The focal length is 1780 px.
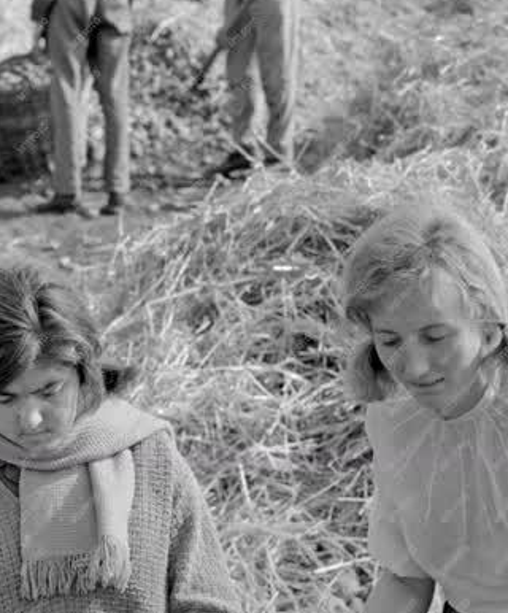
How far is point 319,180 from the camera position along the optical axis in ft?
20.2

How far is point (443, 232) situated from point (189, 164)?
295 inches

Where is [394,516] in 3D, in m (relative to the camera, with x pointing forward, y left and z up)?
(2.98, -0.24, -0.35)

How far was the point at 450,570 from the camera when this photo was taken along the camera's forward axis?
293 cm

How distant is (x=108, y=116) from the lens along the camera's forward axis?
896 centimetres

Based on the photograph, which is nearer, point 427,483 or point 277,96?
point 427,483

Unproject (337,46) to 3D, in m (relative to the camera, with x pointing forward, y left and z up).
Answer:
(13.06, -0.60, 1.88)

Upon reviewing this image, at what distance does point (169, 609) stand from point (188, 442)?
6.99 feet

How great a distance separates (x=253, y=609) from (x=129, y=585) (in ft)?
5.59

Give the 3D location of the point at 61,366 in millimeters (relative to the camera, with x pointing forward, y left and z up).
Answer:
(2909, 317, -98)

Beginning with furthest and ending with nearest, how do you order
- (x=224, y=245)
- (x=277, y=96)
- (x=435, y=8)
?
1. (x=435, y=8)
2. (x=277, y=96)
3. (x=224, y=245)

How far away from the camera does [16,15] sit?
13386 millimetres

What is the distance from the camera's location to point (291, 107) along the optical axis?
9440 mm

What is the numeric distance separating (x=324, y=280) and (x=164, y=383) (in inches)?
24.3

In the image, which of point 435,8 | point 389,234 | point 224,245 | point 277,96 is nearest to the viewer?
point 389,234

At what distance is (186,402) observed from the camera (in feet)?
17.2

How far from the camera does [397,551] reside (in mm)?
2987

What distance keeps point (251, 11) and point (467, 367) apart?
273 inches

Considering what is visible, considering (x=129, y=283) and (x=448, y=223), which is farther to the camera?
(x=129, y=283)

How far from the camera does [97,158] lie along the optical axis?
1005 cm

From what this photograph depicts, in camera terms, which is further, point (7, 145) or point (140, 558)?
point (7, 145)

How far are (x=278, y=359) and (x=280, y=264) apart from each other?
14.0 inches

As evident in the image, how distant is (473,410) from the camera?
281 centimetres
